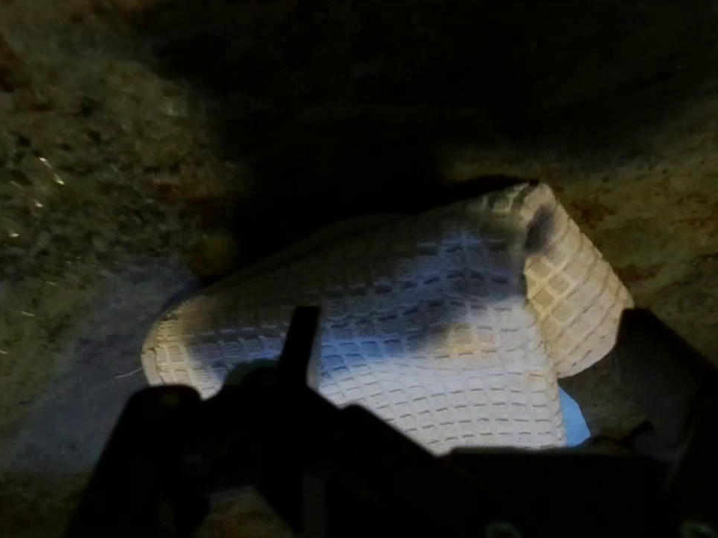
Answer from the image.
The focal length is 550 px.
Camera-to-spot at pixel (7, 432) range in centimeters? -> 42.8
the depth at the spot at pixel (413, 249) in centimeters? -> 26.3
From where this photo was taken, how far away is the spot at pixel (75, 474) in centimeters? -> 46.3
Estimate the distance from the camera to the spot at pixel (665, 292). Give it in centimeters. -> 35.0
Is the spot at pixel (717, 310) less than 15 cm out from the lens? True or false? -> false
